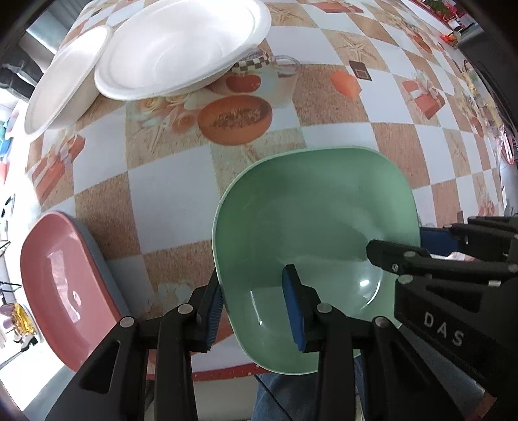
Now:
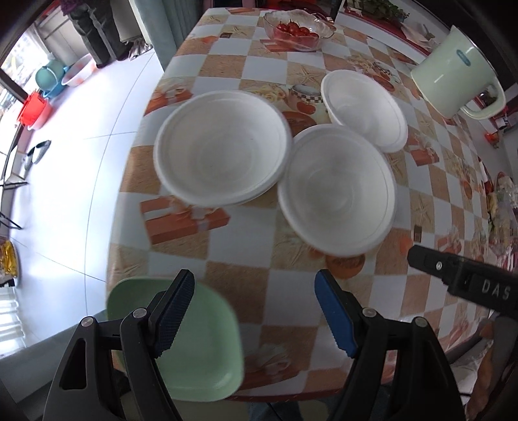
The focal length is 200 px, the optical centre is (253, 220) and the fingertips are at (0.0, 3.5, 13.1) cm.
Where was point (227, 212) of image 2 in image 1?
[82, 136]
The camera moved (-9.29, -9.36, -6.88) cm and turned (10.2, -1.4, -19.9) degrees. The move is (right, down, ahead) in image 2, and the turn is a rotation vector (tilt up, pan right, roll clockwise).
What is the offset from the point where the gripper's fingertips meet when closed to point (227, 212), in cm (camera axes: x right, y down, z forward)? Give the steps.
Match in image 1: (82, 136)
Lens distortion: too large to triangulate
Estimated depth ≈ 20.8 cm
Right of the camera = (x − centre x) × depth / focal length = (227 − 253) × 20.8 / 200 = -2.7 cm
Down from the camera = (y − centre y) × depth / focal length = (212 − 220) × 20.8 / 200 = -0.8 cm
Offset = (right, down, depth) − fingertips = (-2.7, -0.8, 20.8) − (0.0, 3.5, 13.1) = (-2.7, -4.3, 7.7) cm
If I closed now, would that point be between the fingertips? no
